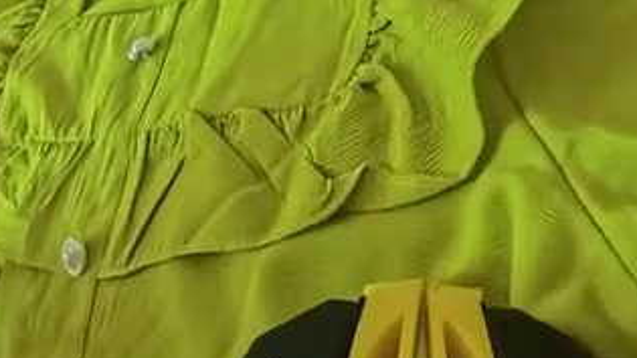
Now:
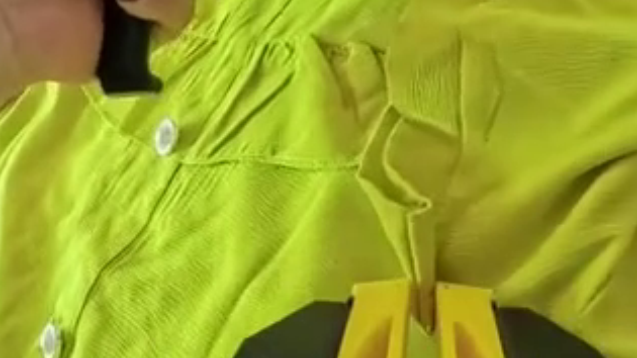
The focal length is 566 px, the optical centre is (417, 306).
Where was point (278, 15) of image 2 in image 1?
[149, 98]
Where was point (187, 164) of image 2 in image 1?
[105, 279]
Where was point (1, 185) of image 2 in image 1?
out of view
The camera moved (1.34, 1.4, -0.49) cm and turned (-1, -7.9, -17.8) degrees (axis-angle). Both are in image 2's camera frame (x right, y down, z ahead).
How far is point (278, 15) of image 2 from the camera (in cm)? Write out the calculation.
Same point in image 1: (149, 98)
Lens distortion: too large to triangulate
Depth ≈ 26.5 cm
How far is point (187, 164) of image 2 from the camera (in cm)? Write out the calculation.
Same point in image 1: (105, 279)
Lens distortion: too large to triangulate
Depth ≈ 25.1 cm
